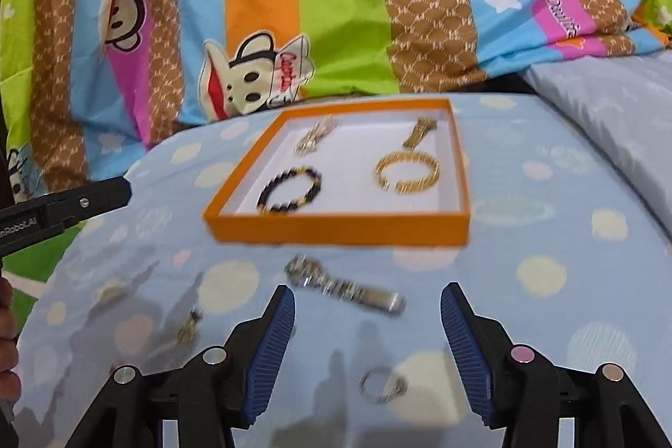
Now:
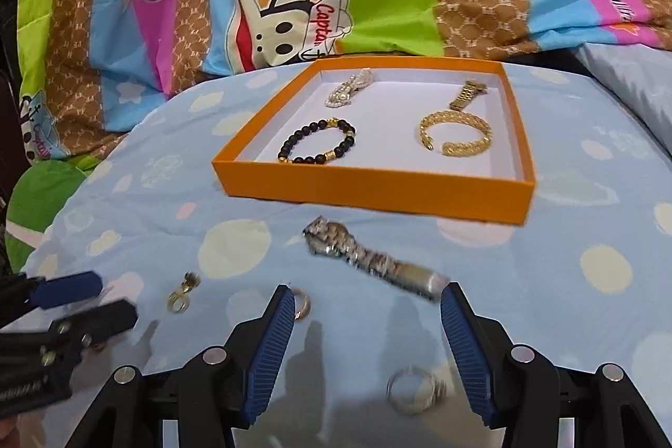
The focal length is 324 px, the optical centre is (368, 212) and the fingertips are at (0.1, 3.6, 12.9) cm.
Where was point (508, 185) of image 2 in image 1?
[451, 215]
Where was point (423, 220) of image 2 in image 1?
[382, 251]
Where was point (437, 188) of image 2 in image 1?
[389, 225]
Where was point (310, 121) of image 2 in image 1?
[282, 170]
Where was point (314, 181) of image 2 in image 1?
[290, 225]
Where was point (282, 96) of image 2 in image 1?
[256, 148]
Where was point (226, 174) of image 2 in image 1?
[215, 226]
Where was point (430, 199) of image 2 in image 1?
[387, 233]
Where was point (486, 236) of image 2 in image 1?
[435, 259]
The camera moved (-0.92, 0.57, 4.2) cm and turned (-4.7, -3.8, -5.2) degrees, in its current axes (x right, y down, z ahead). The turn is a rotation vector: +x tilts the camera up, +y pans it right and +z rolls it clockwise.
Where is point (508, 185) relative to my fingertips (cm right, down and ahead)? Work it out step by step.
Match in image 1: (451, 215)
Lens distortion: too large to triangulate
Depth ≈ 16.1 cm
Right of the camera ≈ 7.5 cm
Down from the camera ≈ -1.4 cm
Offset = (right, down, depth) - fingertips = (7.5, -1.4, 16.1) - (0.1, 3.6, 12.9) = (7.4, -5.0, 3.2) cm
Between the fingers? no
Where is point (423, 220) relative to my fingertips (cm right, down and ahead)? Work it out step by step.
Match in image 1: (382, 251)
Lens distortion: small
With the camera's turn undone = (382, 251) rotated by (4.7, 3.8, 5.2) degrees = (401, 226)
Disparity in x = 401 - 423 = -22 px
Pixels from centre = 401 - 368 = 33 px
Depth = (focal length × move right - pixels from centre × move ahead) / disparity = (324 × (-0.92) - 33 × 4.2) / (-22) = (-298.08 - 138.6) / (-22) = -436.68 / (-22) = 19.8 cm
Right of the camera = (x - centre x) × depth / focal length = (423 - 368) × 19.8 / 324 = 3.4 cm
Down from the camera = (y - centre y) × depth / focal length = (220 - 212) × 19.8 / 324 = 0.5 cm
Offset = (right, down, depth) - fingertips = (3.4, 0.5, 19.8) - (0.1, 3.6, 12.9) = (3.3, -3.1, 6.9) cm
Between the fingers? no
